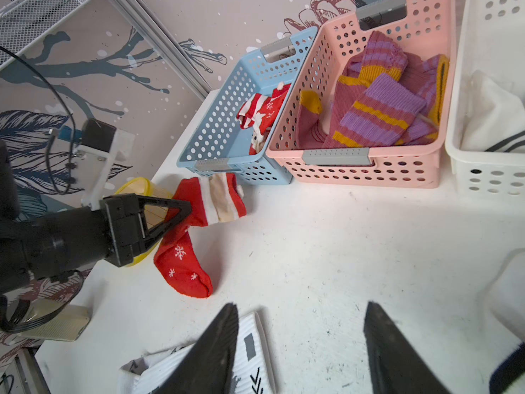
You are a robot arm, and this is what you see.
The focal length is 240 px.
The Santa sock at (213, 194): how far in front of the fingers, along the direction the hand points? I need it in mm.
about 242 mm
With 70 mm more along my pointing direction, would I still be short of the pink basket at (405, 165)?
yep
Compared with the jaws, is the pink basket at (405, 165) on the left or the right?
right
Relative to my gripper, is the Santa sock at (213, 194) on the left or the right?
left
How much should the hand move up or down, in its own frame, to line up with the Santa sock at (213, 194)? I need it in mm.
down 90 mm
